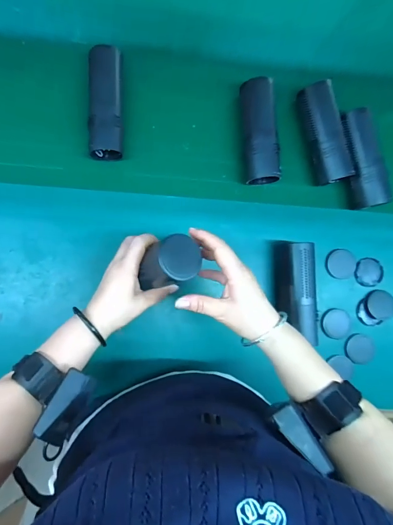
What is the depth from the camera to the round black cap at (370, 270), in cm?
55.6
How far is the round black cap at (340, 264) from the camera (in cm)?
54.9
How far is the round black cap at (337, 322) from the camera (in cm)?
55.0
